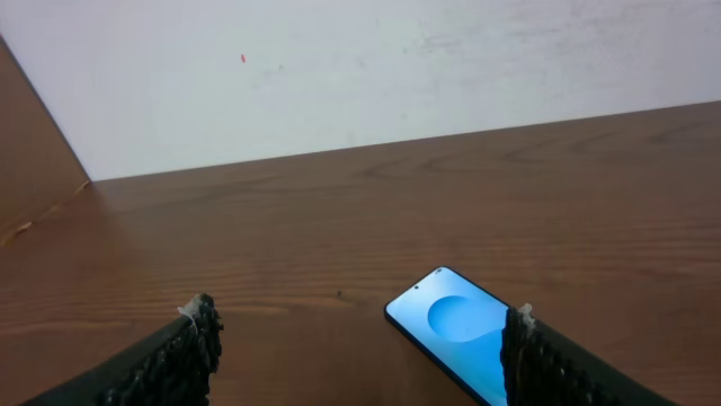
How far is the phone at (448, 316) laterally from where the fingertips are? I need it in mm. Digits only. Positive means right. +66
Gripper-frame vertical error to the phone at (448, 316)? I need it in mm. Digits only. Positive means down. +129
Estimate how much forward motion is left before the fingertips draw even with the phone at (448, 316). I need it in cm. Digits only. 14.4
